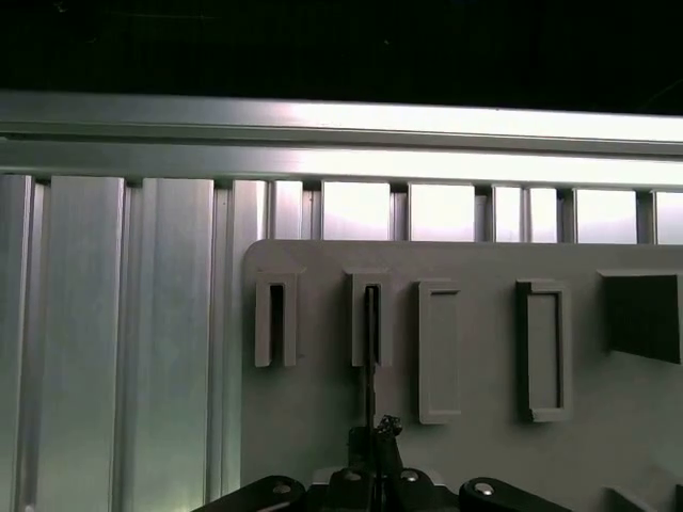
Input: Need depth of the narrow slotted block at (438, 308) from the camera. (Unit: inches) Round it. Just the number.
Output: 7
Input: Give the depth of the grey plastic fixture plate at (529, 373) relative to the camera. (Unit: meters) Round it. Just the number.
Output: 0.18
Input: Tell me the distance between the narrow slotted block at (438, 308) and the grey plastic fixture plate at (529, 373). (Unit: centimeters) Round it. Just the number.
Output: 5
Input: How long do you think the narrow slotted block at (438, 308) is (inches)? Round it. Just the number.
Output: 2
